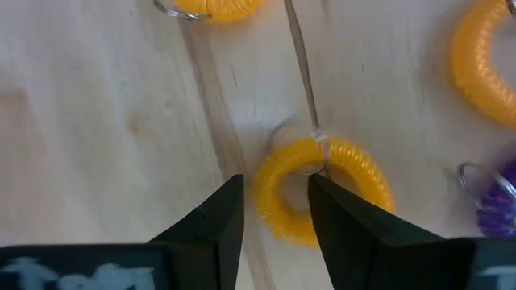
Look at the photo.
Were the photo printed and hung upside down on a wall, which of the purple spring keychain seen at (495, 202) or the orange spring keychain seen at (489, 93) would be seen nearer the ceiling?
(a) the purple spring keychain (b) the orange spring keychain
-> (a)
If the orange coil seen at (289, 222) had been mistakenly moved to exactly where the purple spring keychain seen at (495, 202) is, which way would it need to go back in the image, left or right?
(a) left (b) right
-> (a)
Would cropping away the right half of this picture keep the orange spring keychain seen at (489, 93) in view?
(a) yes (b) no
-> (b)
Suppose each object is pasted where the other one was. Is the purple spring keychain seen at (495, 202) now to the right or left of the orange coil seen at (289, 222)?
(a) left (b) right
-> (a)
